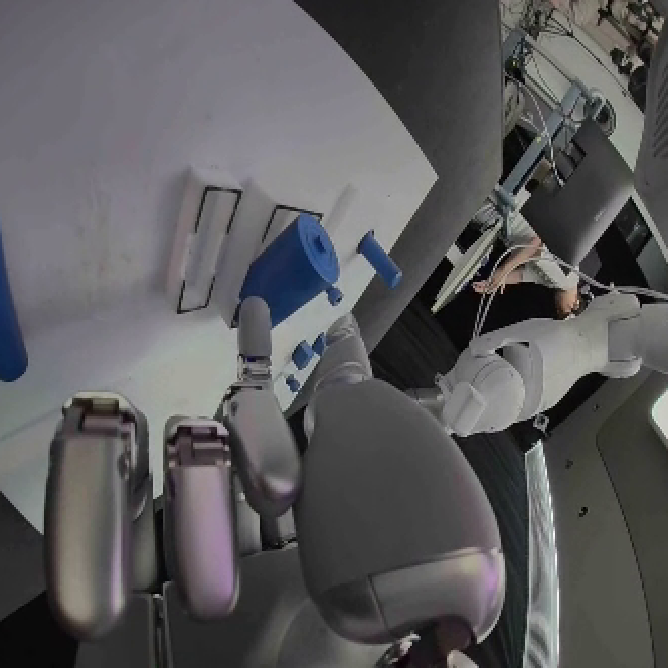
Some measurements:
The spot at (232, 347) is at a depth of 21 cm.
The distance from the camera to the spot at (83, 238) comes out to 7 cm.
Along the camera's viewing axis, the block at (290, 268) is 13 cm out.
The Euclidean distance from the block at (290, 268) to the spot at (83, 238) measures 9 cm.
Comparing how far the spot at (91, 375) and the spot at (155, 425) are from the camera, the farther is the spot at (155, 425).
